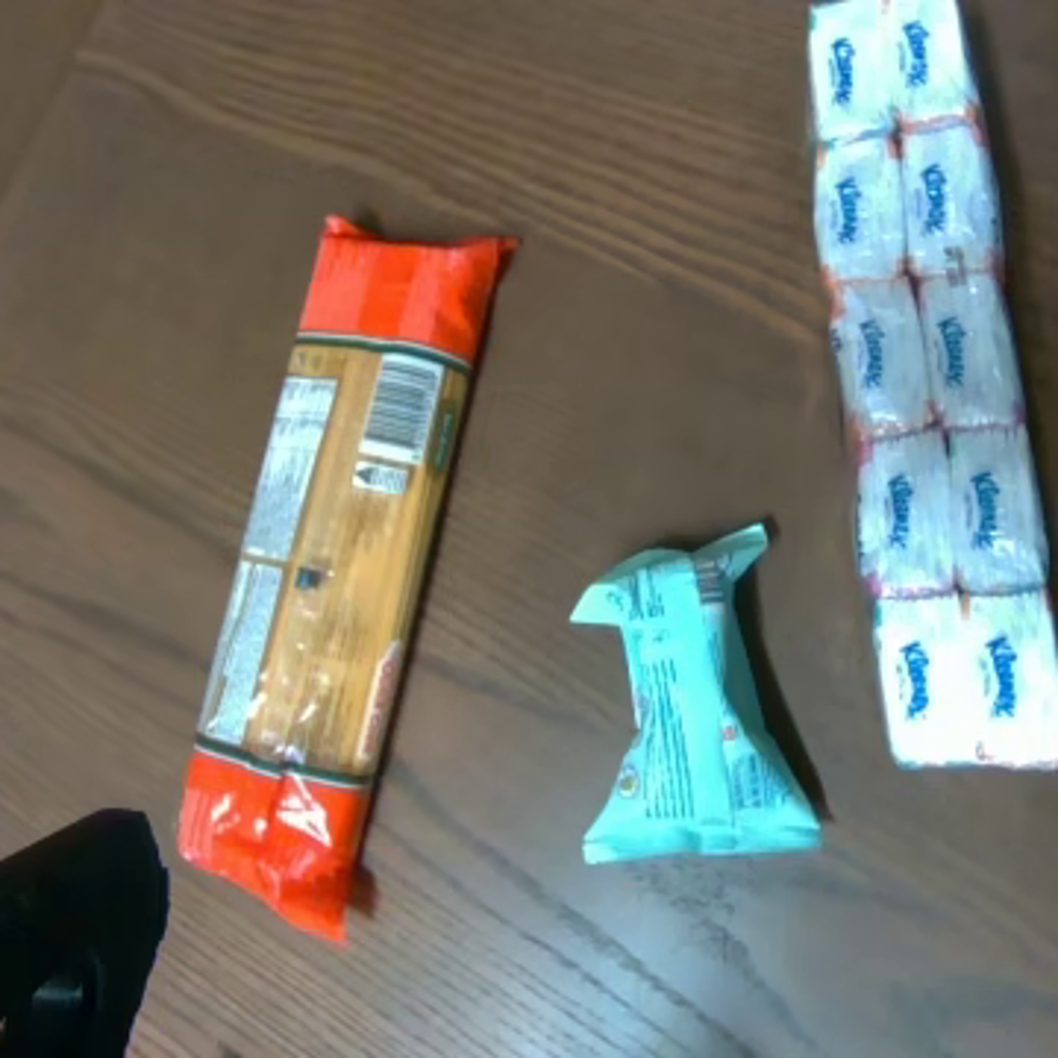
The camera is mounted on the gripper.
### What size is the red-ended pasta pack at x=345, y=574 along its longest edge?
279 millimeters

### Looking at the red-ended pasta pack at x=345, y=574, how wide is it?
82 millimeters

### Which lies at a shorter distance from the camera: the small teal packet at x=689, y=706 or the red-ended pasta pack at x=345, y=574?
The small teal packet

